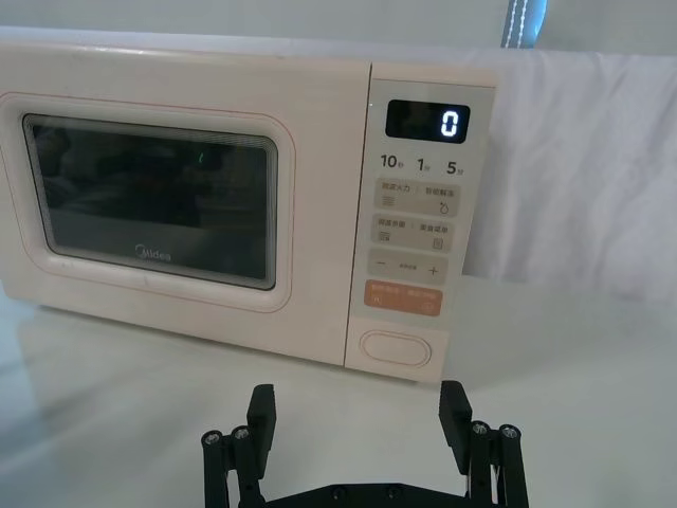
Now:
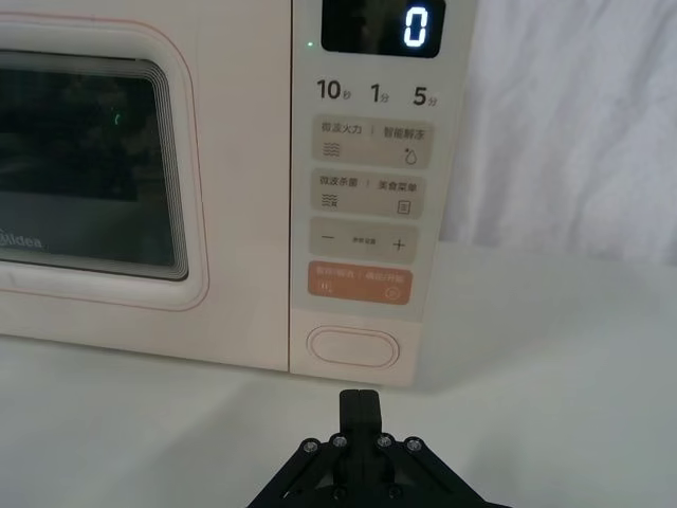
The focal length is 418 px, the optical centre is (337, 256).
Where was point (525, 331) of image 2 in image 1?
[540, 354]
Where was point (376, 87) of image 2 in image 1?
[421, 160]
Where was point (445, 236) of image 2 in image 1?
[477, 270]
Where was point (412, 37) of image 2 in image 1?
[446, 130]
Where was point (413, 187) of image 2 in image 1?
[445, 230]
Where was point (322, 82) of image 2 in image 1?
[384, 156]
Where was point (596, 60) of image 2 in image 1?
[614, 126]
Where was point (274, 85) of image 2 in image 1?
[351, 156]
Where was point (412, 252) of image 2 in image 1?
[443, 276]
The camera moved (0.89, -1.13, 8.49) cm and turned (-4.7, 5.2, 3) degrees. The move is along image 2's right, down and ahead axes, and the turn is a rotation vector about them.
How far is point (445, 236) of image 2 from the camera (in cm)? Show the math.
In image 1: (477, 270)
Lens distortion: small
With the camera's turn undone = (477, 270) rotated by (4.7, -5.2, -3) degrees = (436, 230)
Parallax in x = 436 - 445 = -9 px, too small to triangulate
Depth ~ 56.4 cm
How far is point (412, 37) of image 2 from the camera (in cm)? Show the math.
In image 1: (446, 130)
Lens distortion: small
With the camera's turn undone = (446, 130) rotated by (4.7, -5.2, -3) degrees = (401, 90)
Parallax in y = 90 - 37 = 53 px
Pixels from centre = 90 - 256 = -166 px
Depth = (focal length * move down - pixels from centre * move ahead) / parallax = (418 * (-1.13) - (-166) * 8.49) / 53 = (-472.34 - (-1409.34)) / 53 = 937 / 53 = 17.7 cm
